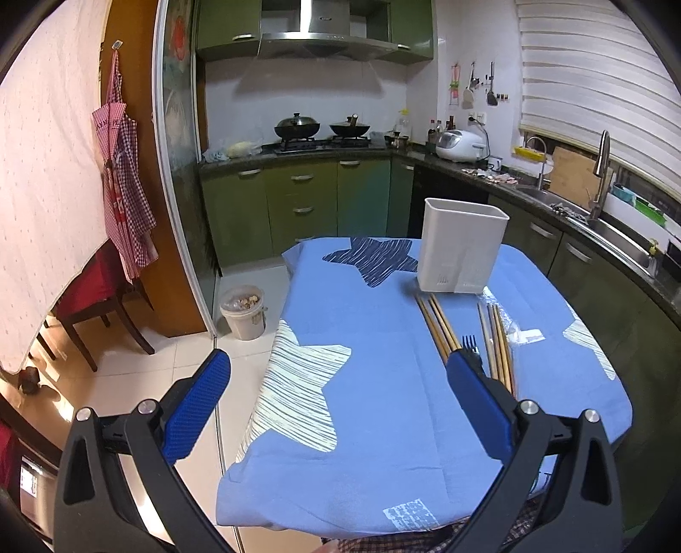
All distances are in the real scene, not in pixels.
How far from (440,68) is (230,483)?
2.443m

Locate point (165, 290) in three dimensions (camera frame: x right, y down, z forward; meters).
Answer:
(-0.864, 0.057, 1.108)

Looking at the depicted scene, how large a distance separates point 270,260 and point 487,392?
6.117 feet

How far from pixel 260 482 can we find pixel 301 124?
1.824 meters

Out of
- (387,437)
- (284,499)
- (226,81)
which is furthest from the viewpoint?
(226,81)

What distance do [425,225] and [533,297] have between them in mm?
296

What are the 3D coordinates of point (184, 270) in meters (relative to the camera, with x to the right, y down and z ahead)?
(-0.696, -0.042, 1.050)

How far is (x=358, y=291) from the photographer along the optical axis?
466 millimetres

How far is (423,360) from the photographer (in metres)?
0.334

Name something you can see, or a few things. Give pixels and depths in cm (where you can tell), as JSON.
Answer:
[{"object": "small bin", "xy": [245, 313], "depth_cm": 121.7}, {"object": "dark fork", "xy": [469, 343]}, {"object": "chopsticks", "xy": [439, 323], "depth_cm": 39.1}, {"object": "counter", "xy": [375, 383], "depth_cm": 30.7}, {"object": "red chair", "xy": [94, 298]}, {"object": "checked apron", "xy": [126, 187], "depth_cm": 74.0}]

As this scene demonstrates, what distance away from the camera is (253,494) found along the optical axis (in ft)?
0.607

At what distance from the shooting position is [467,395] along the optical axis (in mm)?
89

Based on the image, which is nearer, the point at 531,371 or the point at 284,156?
the point at 531,371

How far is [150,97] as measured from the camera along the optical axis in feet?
2.041

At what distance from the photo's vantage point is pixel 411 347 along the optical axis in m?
0.354

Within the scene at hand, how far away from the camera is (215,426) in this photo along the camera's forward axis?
876mm

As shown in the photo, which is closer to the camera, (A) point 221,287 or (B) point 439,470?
(B) point 439,470

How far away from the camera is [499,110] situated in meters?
1.217
